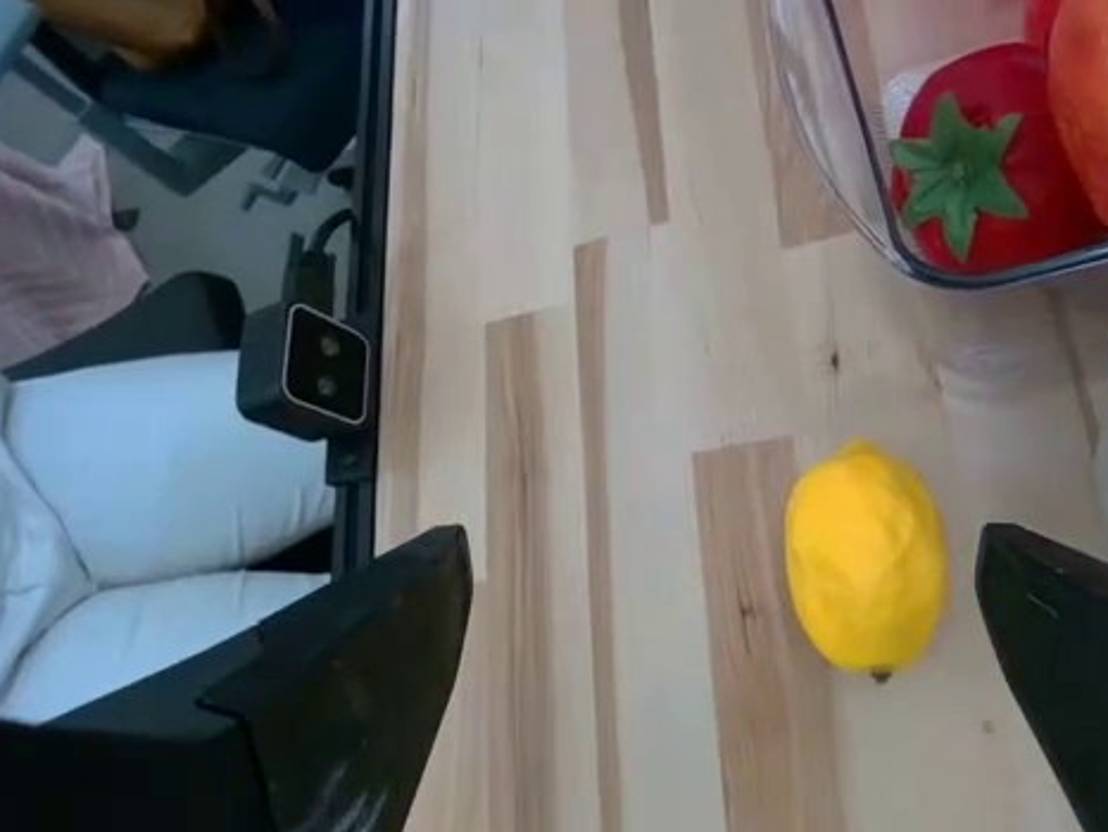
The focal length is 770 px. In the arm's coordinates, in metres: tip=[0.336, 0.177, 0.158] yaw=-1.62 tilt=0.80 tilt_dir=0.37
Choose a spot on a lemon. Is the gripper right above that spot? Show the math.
Lemon: pixel (864, 562)
Spot straight below the gripper: (855, 641)
Gap right in the image ≈ 0.006 m
Gap up in the image ≈ 0.020 m
Image right, in the arm's axes = (cos(yaw), sin(yaw)) = (cos(-1.62), sin(-1.62)) = (-0.049, -0.999)
Image up, in the arm's axes = (-sin(yaw), cos(yaw)) = (0.999, -0.049)
Move = gap right · image right + gap up · image up = 0.006 · (-0.049, -0.999) + 0.020 · (0.999, -0.049) = (0.020, -0.007) m
New position = tip + move = (0.336, 0.177) + (0.020, -0.007) = (0.356, 0.170) m
Distance to move = √(0.020² + (-0.007)²) = 0.021 m
Lined up (within 0.02 m)? 0.021 ≥ 0.02, so no
